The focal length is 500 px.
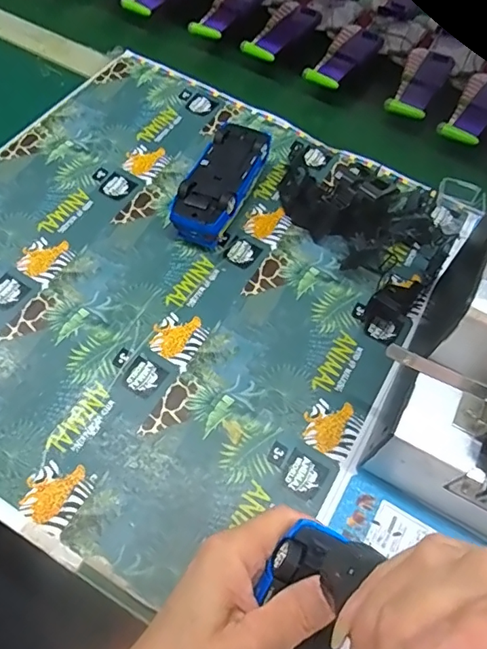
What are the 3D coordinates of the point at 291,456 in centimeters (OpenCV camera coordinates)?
(3.6, 9.7, 36.6)

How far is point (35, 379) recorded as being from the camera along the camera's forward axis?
15.03 inches

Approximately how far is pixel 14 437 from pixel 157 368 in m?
0.113

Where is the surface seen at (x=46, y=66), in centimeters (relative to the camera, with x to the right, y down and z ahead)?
(-22.6, -29.6, 57.2)

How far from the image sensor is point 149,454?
1.179 ft

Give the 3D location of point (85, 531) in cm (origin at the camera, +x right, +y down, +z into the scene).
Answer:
(-10.5, 13.8, 33.3)

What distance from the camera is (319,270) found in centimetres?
45.1

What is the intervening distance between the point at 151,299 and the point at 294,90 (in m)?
0.341

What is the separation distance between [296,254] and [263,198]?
7.1 cm

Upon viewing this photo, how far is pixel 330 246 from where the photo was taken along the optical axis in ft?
1.521

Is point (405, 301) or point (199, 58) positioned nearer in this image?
point (405, 301)

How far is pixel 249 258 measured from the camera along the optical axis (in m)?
0.453

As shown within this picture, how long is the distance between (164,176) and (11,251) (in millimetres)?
161

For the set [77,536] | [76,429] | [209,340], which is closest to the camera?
[77,536]

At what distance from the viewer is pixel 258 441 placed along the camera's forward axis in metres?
0.370

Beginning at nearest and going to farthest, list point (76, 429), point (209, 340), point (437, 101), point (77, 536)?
1. point (77, 536)
2. point (76, 429)
3. point (209, 340)
4. point (437, 101)

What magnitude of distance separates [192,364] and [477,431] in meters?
0.208

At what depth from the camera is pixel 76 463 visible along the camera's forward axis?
1.163ft

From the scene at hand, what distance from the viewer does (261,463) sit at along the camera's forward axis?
361 mm

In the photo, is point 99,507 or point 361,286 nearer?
point 99,507

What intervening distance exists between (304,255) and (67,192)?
0.233 meters

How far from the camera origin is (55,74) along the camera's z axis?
0.570 meters

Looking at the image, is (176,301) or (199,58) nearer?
(176,301)
